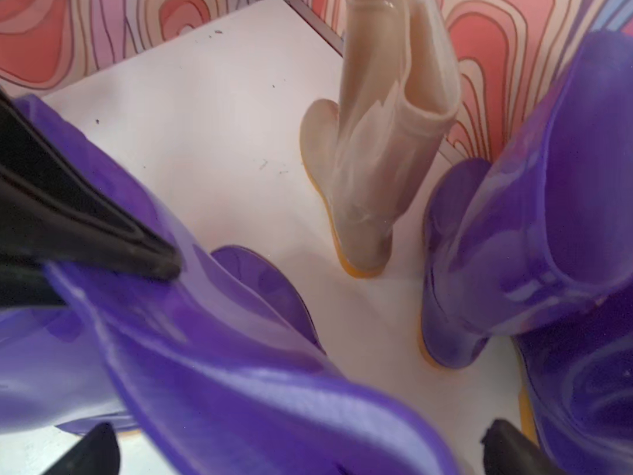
- Where along the depth axis is the beige boot at pixel (x=391, y=107), counting from the camera?
- Looks like 24.3 cm.
- how far is the beige boot at pixel (x=391, y=107) off the gripper centerline, left or right?
- Maybe 5.2 cm to the right.
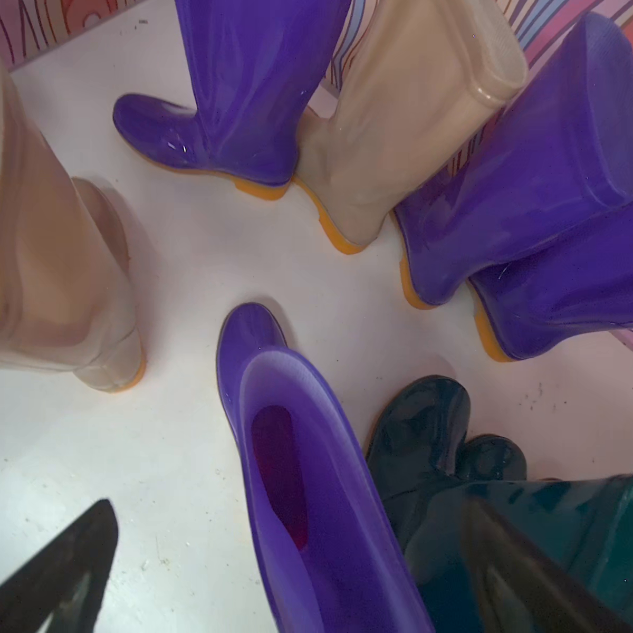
- Where along the depth axis is the purple boot at pixel (x=258, y=45), counting from the camera?
- Looks like 30.9 cm.
- how far is the purple boot at pixel (x=258, y=45) off the gripper centerline, left or right?
- Maybe 3.2 cm to the left.
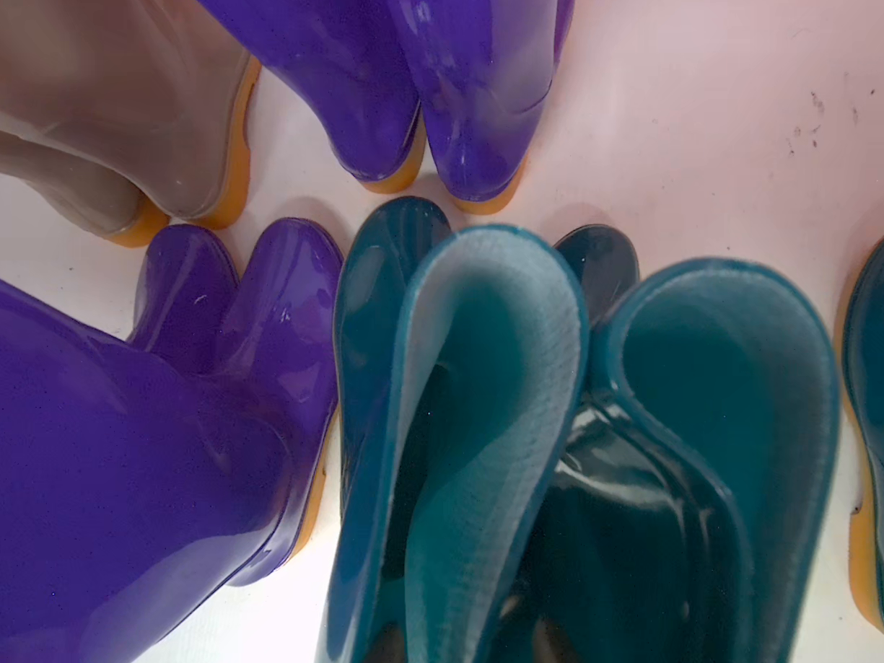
- Where along the depth axis is the purple boot at pixel (x=51, y=476), counting from the camera?
- Looks like 16.5 cm.
- how far is the purple boot at pixel (x=51, y=476) off the gripper centerline, left or right?
- Maybe 14.4 cm to the left.
